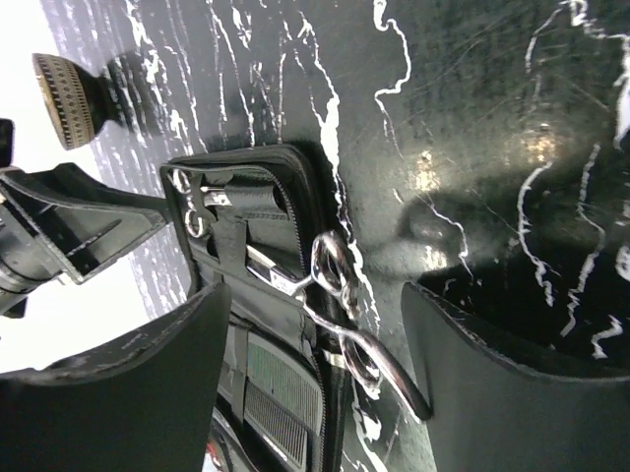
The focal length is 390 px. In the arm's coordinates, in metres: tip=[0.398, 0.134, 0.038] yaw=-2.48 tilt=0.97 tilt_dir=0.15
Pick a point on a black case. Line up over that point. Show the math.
Black case: at (283, 397)
Where the gripper would land: (371, 265)
Gap right in the image: about -0.048 m
Gap up in the image: about -0.107 m
Image right, in the arm's axes = (cos(yaw), sin(yaw)) = (cos(-2.48), sin(-2.48)) = (-0.789, -0.614)
Image up, in the arm's axes = (-sin(yaw), cos(yaw)) = (0.614, -0.789)
Move = gap right * image right + gap up * image up = -0.048 * (-0.789, -0.614) + (-0.107) * (0.614, -0.789) = (-0.028, 0.114) m
New position = tip + move = (0.398, 0.134) + (-0.028, 0.114) = (0.370, 0.248) m
Length of the move = sqrt((-0.028)^2 + 0.114^2) = 0.117 m
Already lined up (within 0.02 m)? 0.117 >= 0.02, so no
